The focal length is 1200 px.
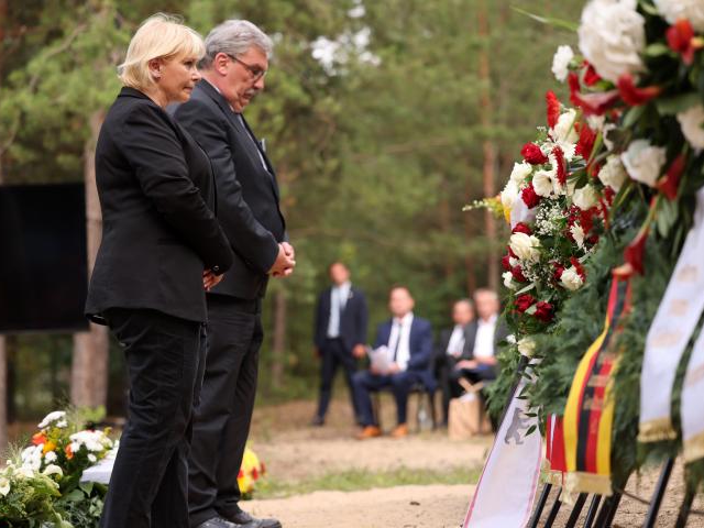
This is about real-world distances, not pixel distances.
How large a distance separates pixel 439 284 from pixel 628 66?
953 inches

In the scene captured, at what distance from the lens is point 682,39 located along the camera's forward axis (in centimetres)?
305

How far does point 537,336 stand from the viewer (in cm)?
401

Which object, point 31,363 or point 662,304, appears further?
point 31,363

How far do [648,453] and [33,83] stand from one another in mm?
10760

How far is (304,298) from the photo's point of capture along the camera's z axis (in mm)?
18418

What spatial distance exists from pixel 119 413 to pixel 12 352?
2.29m

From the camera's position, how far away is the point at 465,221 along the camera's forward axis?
84.8 feet

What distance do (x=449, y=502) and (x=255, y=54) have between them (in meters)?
2.54

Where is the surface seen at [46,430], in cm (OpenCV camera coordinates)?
(-143, 78, 566)

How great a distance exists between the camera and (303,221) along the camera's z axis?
2114 cm

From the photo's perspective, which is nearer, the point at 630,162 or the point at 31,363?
the point at 630,162

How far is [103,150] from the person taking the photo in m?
4.28

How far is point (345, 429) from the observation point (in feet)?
54.2

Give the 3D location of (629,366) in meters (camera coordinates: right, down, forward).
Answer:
(0.75, 0.28, 3.25)

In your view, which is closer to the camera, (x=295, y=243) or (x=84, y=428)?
(x=84, y=428)

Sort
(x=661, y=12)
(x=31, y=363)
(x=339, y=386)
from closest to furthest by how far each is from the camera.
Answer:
(x=661, y=12) → (x=31, y=363) → (x=339, y=386)

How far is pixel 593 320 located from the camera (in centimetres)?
359

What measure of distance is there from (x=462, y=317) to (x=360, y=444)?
7.91 feet

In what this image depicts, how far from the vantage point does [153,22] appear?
443cm

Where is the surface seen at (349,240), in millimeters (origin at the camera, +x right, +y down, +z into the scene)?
(-55, -474, 24081)

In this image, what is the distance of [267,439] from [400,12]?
7.23 m

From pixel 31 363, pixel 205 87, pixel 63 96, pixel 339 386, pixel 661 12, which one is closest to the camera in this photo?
pixel 661 12
